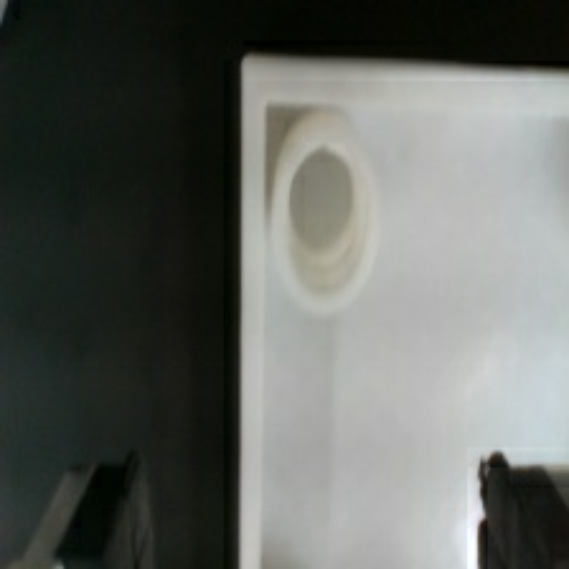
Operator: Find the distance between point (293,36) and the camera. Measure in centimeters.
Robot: 13.9
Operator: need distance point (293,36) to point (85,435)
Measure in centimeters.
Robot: 12.0
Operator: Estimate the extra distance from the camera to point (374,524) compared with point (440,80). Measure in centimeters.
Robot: 2.8
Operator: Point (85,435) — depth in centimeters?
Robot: 16.3
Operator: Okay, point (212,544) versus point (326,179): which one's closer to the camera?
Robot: point (326,179)
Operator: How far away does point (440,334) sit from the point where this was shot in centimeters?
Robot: 15.9
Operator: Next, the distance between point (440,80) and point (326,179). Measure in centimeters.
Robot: 4.5
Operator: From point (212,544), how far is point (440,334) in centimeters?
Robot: 10.8
